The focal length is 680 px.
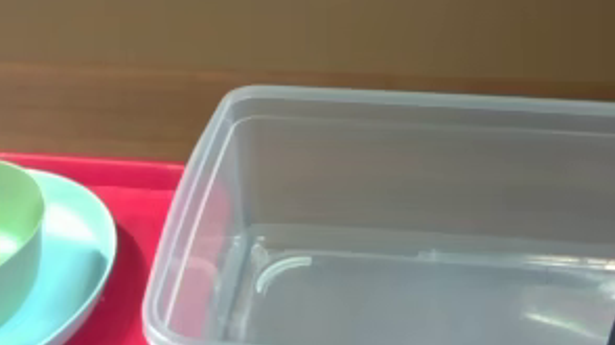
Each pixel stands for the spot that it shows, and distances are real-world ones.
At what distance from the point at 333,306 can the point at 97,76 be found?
35.0 cm

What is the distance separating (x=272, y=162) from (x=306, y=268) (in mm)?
63

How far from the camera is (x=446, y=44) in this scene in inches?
24.01

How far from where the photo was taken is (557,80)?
0.625 m

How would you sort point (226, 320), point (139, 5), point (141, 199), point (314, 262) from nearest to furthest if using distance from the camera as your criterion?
1. point (226, 320)
2. point (314, 262)
3. point (141, 199)
4. point (139, 5)

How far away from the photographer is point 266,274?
1.257ft

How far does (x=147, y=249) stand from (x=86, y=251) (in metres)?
0.037

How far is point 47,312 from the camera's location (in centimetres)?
34.2

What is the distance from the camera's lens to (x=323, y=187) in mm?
387

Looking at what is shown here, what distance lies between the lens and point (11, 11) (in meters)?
0.604

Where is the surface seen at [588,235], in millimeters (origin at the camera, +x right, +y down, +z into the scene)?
(157, 34, 392)

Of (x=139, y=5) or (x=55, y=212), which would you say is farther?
(x=139, y=5)

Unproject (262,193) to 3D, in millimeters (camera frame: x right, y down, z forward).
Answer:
(-26, 11, 389)

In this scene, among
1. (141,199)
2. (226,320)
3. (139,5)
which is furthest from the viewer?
(139,5)

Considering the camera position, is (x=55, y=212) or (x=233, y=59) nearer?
(x=55, y=212)

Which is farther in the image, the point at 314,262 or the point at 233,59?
the point at 233,59

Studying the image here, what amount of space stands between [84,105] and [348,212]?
0.273 metres

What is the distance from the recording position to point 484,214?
0.390 metres

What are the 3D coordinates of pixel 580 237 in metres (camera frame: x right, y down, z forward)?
(0.153, 0.035, 0.394)

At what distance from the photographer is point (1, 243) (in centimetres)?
34.2

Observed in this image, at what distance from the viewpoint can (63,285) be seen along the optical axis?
355 millimetres

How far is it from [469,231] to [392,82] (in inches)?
9.47

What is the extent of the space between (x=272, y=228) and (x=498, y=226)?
0.128m
